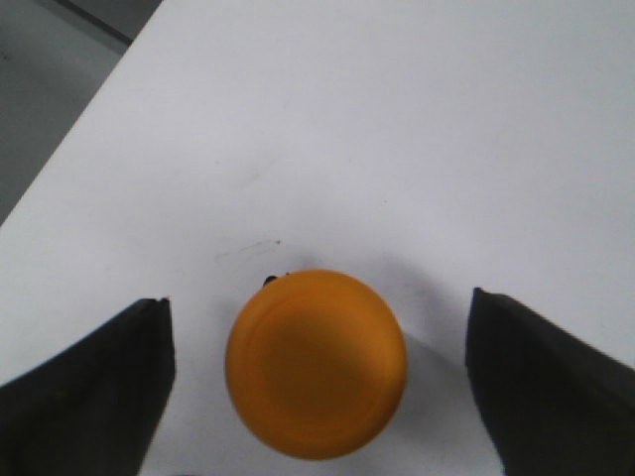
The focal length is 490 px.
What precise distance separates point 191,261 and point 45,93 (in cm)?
102.5

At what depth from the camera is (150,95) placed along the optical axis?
0.190 meters

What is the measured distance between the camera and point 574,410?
0.249 ft

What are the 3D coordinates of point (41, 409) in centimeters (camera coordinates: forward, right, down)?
(6.6, -3.7, 2.6)

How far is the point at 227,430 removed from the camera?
0.171 meters

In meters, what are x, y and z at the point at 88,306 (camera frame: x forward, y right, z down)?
(0.178, -0.083, 0.033)

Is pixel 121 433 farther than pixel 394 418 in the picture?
No

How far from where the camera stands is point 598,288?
178 mm

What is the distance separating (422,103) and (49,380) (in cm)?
15.7

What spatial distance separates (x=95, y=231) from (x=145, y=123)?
0.045 m

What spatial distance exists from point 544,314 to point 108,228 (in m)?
0.163

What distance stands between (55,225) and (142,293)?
42 millimetres

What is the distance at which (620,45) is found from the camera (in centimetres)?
19.3

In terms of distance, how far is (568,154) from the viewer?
0.186 meters

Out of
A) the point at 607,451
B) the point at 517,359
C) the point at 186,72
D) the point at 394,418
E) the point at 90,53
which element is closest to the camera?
the point at 607,451

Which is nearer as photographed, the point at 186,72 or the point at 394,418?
the point at 394,418

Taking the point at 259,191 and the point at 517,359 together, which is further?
the point at 259,191

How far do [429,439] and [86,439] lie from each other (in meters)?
0.128

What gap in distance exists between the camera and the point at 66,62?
102.6 centimetres

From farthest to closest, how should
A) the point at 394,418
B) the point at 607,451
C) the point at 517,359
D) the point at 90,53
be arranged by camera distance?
the point at 90,53 > the point at 394,418 > the point at 517,359 > the point at 607,451

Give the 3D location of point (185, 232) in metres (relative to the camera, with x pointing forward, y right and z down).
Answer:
(0.182, -0.050, 0.006)

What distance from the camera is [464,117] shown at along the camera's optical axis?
18.9cm

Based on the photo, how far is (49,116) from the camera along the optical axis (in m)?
1.014
